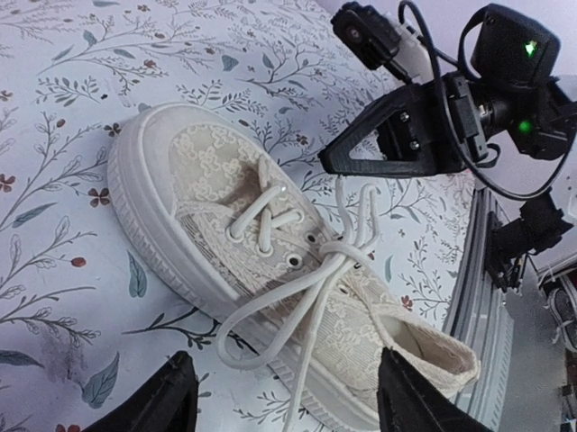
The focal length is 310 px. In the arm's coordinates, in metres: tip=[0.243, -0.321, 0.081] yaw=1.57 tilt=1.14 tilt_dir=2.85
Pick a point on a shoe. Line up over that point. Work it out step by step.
Shoe: pixel (211, 211)
Spot straight below the gripper: (211, 375)
Gap right in the image: about -0.025 m
Gap up in the image: about 0.068 m
Image right, in the arm's axes = (cos(yaw), sin(yaw)) = (cos(1.57), sin(1.57)) = (0.001, 1.000)
Image up, in the arm's axes = (-sin(yaw), cos(yaw)) = (-1.000, 0.001)
Move = gap right * image right + gap up * image up = -0.025 * (0.001, 1.000) + 0.068 * (-1.000, 0.001) = (-0.068, -0.025) m
Goal = tip + move = (0.243, -0.321) + (-0.068, -0.025) = (0.175, -0.346) m
Distance to move = sqrt((-0.068)^2 + (-0.025)^2) = 0.072 m
Lined up before the move (within 0.02 m)? 0.072 >= 0.02, so no
